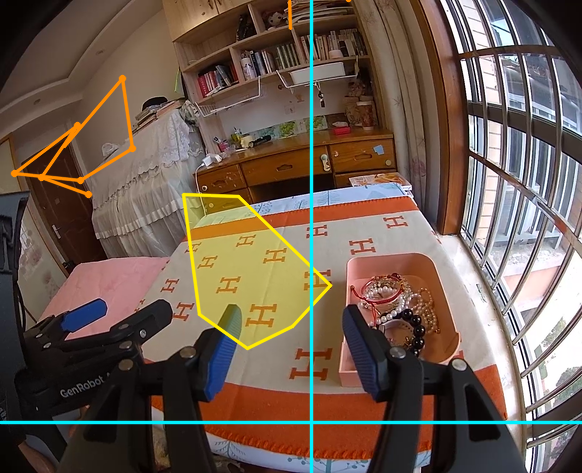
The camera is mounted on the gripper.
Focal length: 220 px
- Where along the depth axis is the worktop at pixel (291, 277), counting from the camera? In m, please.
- 0.392 metres
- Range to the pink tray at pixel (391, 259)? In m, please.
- 0.306 metres
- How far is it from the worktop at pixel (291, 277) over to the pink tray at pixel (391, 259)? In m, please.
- 0.174 metres
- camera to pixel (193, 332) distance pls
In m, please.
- 0.338 metres
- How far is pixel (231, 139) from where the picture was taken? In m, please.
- 1.523 metres
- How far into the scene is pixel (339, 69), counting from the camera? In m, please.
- 0.907 metres
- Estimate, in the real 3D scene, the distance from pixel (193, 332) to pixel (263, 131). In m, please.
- 1.567 metres
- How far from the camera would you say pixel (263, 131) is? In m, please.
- 1.507 metres
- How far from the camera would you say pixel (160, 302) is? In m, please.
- 0.132 metres
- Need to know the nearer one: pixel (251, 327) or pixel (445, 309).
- pixel (445, 309)
